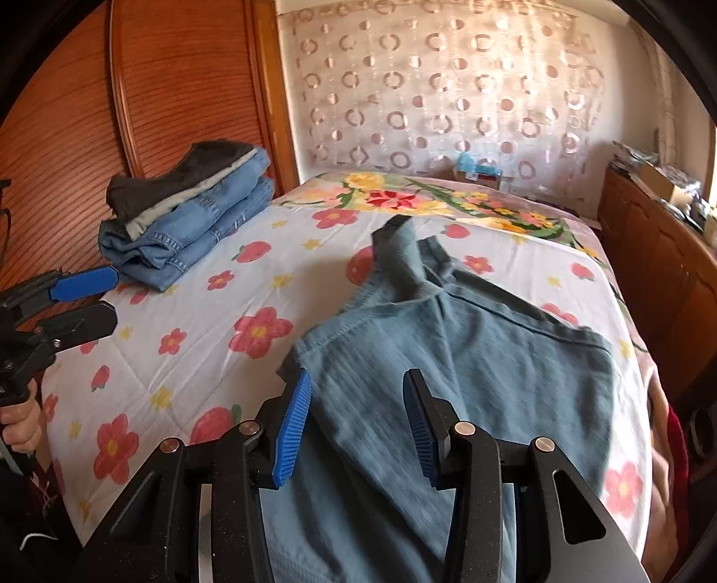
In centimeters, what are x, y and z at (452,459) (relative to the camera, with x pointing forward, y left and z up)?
(6.8, -2.9, -4.1)

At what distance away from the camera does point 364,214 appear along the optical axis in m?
0.35

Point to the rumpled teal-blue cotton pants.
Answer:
(471, 359)

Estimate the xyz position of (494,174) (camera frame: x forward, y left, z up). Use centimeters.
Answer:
(146.3, -89.1, 83.6)

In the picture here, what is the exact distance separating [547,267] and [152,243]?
1.475 feet

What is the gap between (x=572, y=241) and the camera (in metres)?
0.76

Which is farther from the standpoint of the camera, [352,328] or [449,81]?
[449,81]

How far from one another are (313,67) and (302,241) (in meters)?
1.76

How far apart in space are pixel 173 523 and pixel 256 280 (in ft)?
0.83

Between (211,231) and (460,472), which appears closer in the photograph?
(460,472)

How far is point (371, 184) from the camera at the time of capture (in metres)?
1.09

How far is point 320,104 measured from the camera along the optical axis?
148.0 cm

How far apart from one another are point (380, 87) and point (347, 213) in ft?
5.14

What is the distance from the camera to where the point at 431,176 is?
1.64m

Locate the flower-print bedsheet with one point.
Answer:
(188,359)

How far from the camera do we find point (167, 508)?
4.5 centimetres

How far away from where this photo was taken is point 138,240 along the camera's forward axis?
0.890ft

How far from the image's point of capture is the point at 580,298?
0.20 meters

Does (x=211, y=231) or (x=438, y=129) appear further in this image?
(x=438, y=129)
